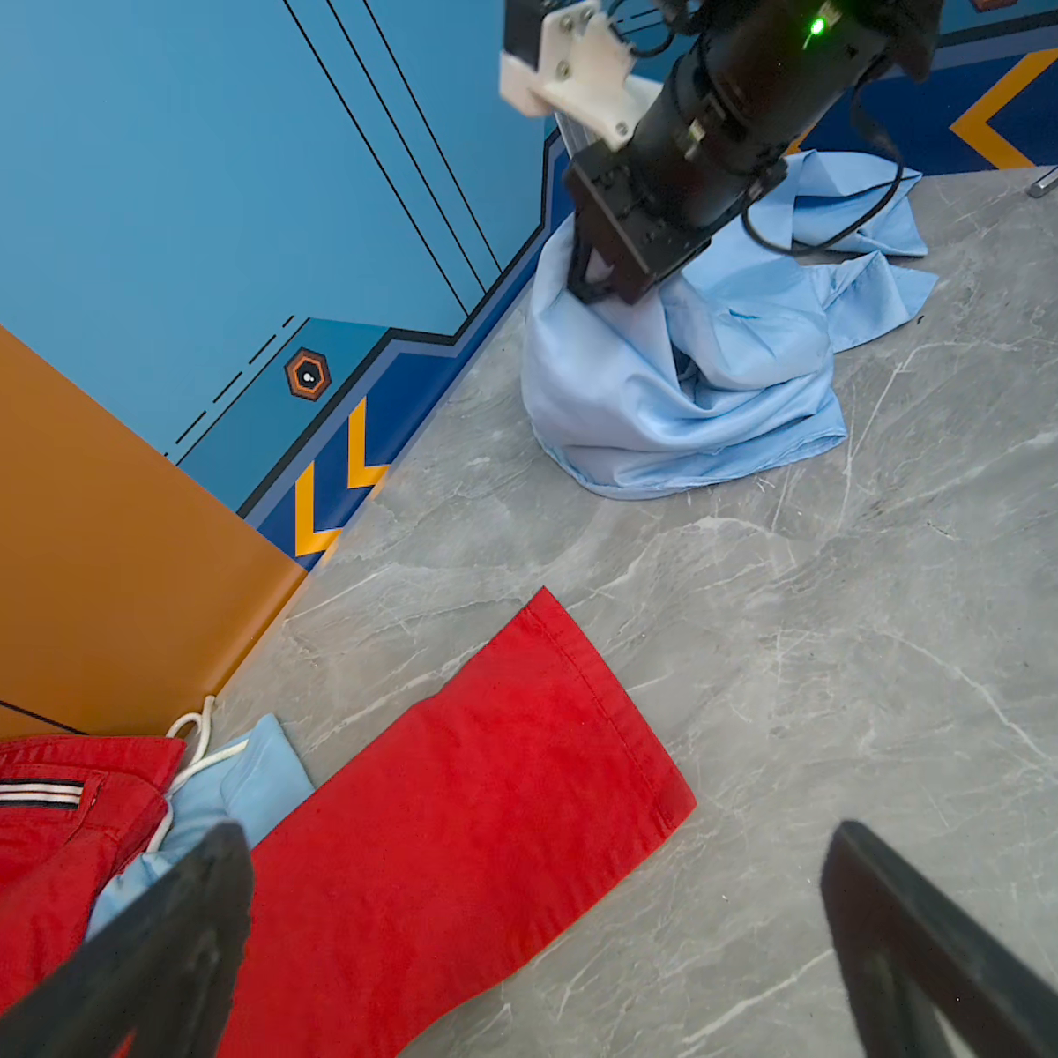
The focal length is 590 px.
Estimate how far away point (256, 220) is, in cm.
50.3
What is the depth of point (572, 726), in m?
0.373
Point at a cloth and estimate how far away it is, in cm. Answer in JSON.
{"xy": [517, 791], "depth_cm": 36.2}
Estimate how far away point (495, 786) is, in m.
0.368
